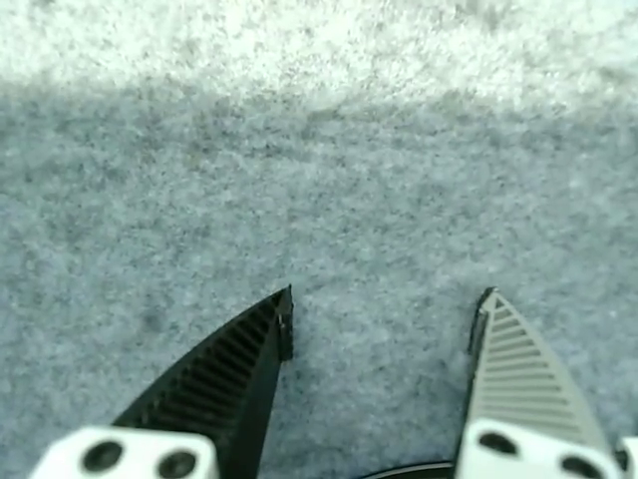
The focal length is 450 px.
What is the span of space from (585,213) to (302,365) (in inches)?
3.35

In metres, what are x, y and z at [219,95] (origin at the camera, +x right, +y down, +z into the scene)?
(-0.025, -0.037, 0.116)

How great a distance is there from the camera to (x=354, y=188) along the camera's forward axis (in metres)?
0.118

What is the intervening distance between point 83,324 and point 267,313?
5.5 cm

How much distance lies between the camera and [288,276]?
12.3cm

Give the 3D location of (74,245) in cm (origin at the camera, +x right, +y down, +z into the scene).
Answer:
(-6.7, 0.2, 12.5)

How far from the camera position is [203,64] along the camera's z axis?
0.115 m

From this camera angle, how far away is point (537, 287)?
120 millimetres

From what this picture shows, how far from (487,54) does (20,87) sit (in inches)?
4.74

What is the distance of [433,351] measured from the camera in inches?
4.91

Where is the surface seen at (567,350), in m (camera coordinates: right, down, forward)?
(0.068, 0.030, 0.123)

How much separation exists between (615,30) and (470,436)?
102 mm

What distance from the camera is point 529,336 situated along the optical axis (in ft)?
0.334

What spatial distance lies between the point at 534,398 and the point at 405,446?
5.8 cm

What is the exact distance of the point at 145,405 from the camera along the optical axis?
84 millimetres

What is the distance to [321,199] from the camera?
0.119 m

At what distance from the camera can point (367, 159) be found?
0.117 meters

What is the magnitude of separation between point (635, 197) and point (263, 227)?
0.096 meters
